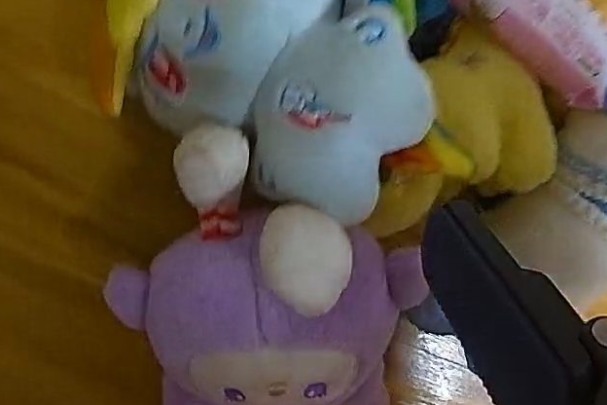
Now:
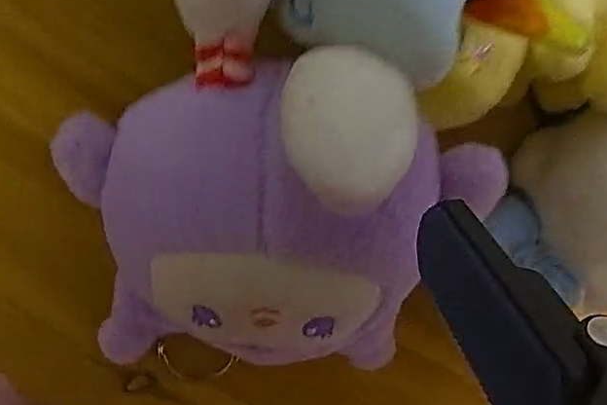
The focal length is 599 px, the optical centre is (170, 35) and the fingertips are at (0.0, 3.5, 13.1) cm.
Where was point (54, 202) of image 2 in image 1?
[109, 331]
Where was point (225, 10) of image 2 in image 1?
[214, 190]
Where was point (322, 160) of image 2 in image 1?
[292, 282]
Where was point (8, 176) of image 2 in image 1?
[68, 315]
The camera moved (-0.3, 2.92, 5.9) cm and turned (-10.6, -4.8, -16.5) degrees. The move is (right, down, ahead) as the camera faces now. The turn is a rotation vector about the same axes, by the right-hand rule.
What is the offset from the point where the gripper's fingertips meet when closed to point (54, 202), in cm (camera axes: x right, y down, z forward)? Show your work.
Same point in image 1: (109, 331)
Lens distortion: too large to triangulate
Depth ≈ 20.3 cm
Right of the camera ≈ -4.1 cm
Down from the camera ≈ 5.9 cm
From the fingertips = (right, down, depth) − fingertips = (-4.1, 5.9, 20.3) − (0.0, 3.5, 13.1) = (-4.1, 2.4, 7.2) cm
Between the fingers? no
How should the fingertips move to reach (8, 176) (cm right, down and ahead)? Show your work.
Same point in image 1: (68, 315)
Lens distortion: too large to triangulate
Depth ≈ 20.6 cm
Right of the camera ≈ -5.8 cm
Down from the camera ≈ 5.1 cm
From the fingertips = (right, down, depth) − fingertips = (-5.8, 5.1, 20.6) − (0.0, 3.5, 13.1) = (-5.8, 1.6, 7.5) cm
Between the fingers? no
